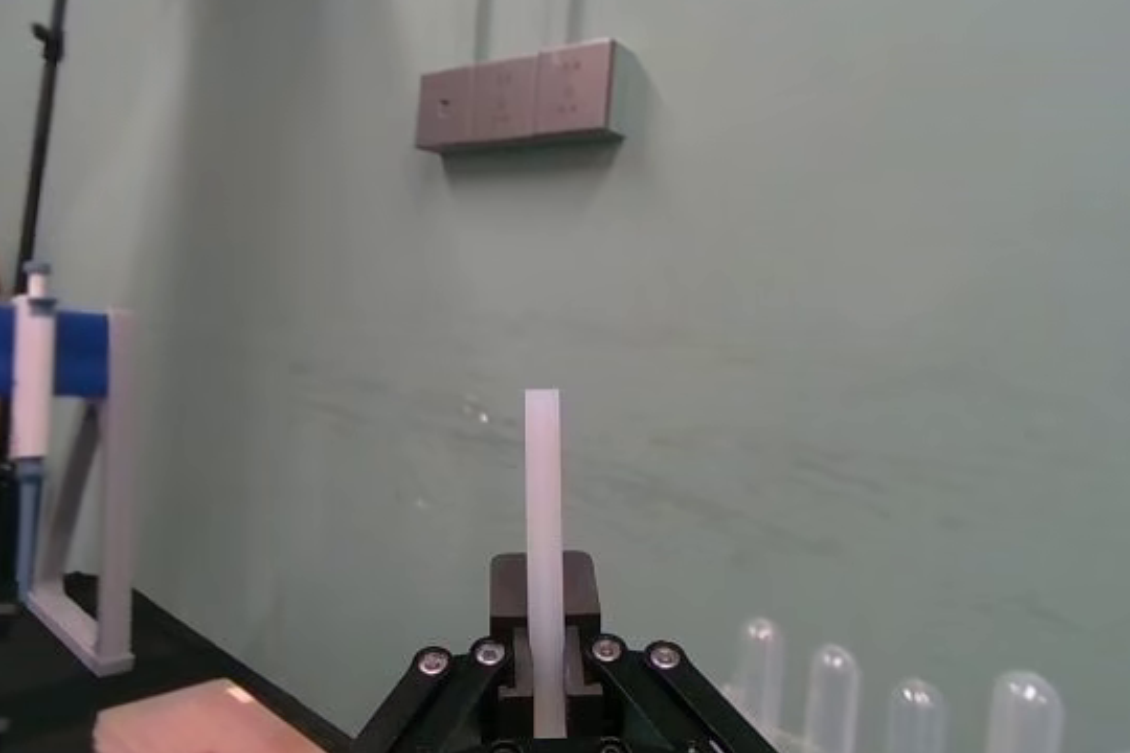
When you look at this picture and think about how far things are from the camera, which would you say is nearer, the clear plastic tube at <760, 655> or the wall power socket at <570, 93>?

the clear plastic tube

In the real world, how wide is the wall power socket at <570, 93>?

roughly 0.09 metres

